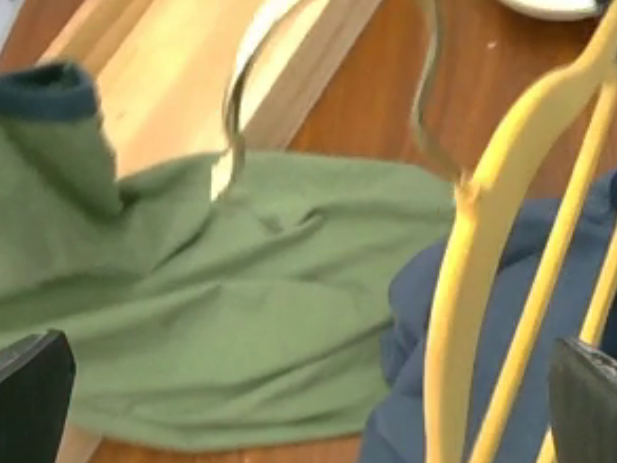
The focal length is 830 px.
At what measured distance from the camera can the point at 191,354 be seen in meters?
0.506

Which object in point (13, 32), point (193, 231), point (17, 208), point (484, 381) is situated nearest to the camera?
point (484, 381)

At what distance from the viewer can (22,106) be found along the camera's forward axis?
423 millimetres

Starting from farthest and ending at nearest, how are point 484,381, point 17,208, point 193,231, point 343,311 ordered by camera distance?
point 193,231
point 343,311
point 17,208
point 484,381

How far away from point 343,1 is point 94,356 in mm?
317

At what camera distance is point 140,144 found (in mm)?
677

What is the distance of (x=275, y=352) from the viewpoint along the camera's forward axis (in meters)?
0.496

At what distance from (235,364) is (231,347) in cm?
1.1

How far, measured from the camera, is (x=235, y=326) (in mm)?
506

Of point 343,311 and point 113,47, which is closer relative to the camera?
point 343,311

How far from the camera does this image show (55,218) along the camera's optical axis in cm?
45.3

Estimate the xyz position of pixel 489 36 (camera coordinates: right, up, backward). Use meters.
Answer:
(0.134, 0.144, -0.601)

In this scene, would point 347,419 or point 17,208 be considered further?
point 347,419

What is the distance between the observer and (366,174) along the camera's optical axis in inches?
20.77

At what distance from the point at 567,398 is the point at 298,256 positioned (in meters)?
0.384

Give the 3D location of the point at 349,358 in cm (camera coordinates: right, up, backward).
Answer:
(2.4, -7.4, -48.4)

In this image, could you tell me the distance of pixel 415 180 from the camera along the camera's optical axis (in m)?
0.511

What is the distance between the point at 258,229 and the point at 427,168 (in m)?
0.125

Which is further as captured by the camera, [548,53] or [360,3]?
[360,3]

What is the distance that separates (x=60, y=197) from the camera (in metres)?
0.464

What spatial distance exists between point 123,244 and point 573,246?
0.271 meters

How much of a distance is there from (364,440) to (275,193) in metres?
0.184

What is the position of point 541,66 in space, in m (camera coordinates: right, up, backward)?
(0.164, 0.116, -0.570)
